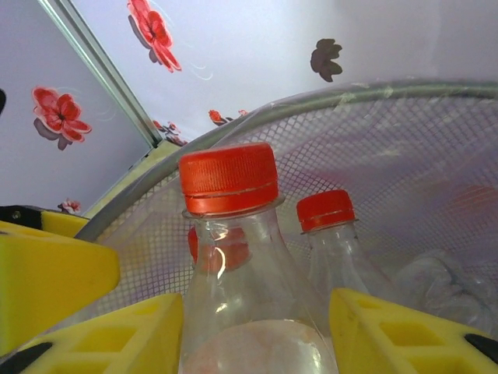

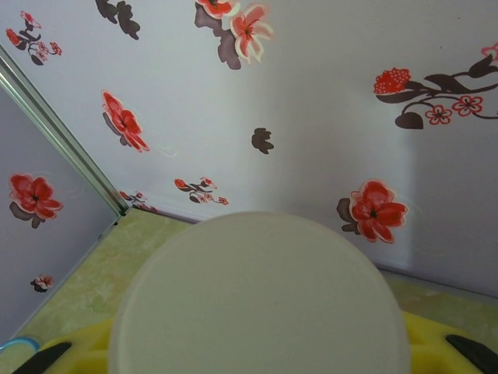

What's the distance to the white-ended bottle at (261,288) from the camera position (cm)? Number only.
6.4

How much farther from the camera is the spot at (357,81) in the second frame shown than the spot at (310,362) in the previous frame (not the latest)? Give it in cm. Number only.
19.8

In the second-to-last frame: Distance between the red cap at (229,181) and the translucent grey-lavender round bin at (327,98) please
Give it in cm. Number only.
7.8

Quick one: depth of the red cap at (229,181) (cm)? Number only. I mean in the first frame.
8.0

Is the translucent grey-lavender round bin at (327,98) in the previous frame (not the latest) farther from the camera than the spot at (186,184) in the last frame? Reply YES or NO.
NO

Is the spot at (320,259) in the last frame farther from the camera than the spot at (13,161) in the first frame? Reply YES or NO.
NO

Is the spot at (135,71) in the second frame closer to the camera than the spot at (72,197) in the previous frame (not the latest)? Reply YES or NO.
YES

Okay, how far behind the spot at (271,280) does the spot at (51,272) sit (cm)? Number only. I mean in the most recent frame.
59.9

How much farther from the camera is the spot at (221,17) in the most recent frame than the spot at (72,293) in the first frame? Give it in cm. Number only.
20.4

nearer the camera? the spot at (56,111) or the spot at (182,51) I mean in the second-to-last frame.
spot at (182,51)

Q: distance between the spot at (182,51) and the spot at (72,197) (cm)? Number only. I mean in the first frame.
41.3

